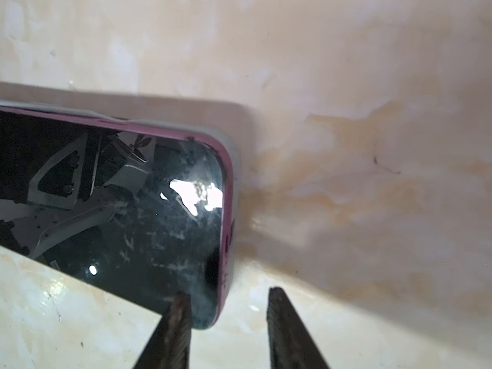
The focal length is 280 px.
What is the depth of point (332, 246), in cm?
10.2
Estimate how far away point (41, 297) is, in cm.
16.3
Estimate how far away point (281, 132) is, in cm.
10.1
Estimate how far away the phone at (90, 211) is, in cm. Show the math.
True size ≈ 7.3 cm
Edges: (81, 280), (105, 116)
Size in pixels = √((105 - 81)² + (280 - 116)²) = 166 px
Distance from the camera = focal length · true size / size in pixels = 280 · 7.3 / 166 = 12.3 cm
